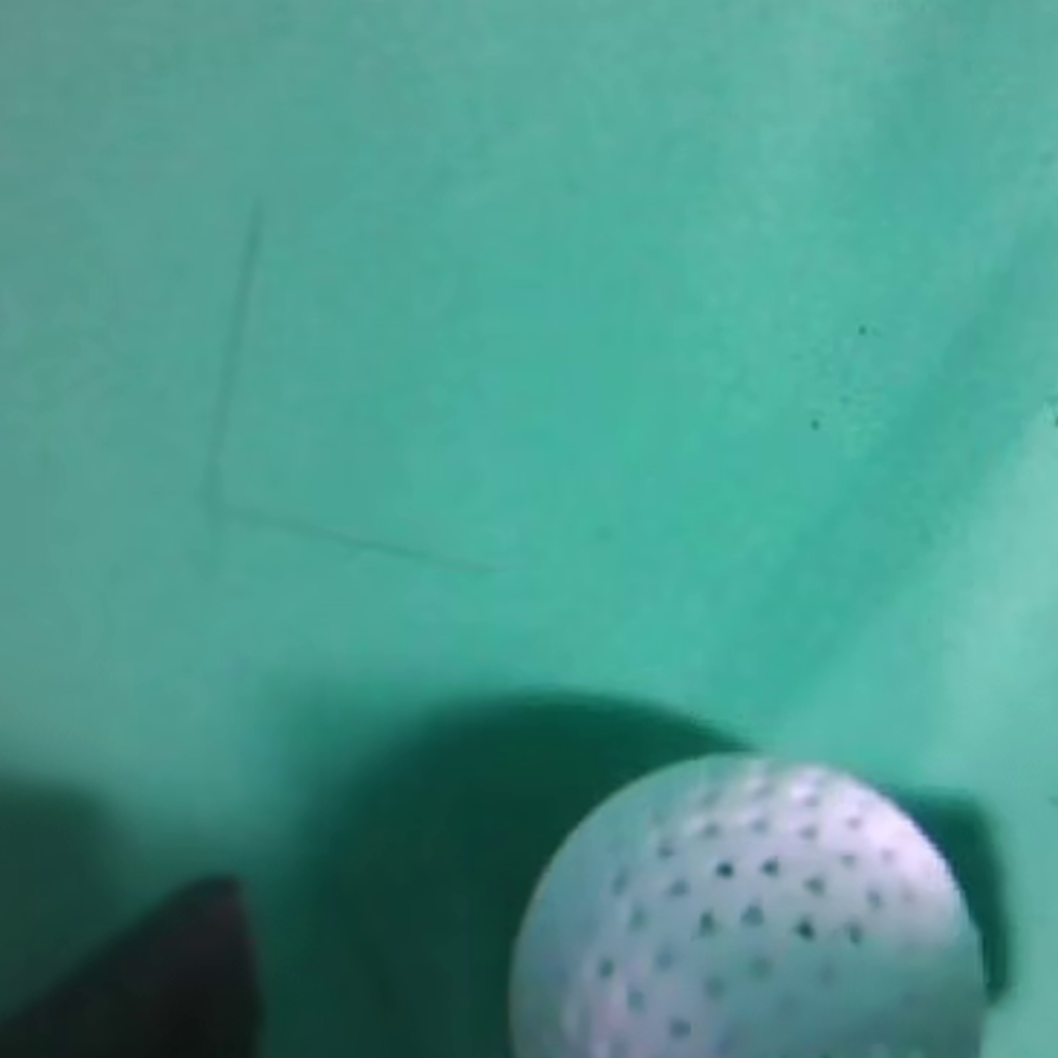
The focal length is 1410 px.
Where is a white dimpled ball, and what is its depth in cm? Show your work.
Location: (747, 958)
Edges: (513, 1004), (984, 1004)
Apparent size = 984 - 513 = 471 px
Real size ≈ 4.0 cm
Distance from the camera = focal length * real size / apparent size = 1410 * 4.0 / 471 = 12.0 cm
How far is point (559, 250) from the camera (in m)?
0.14
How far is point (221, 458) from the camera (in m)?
0.14
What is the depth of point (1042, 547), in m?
0.15
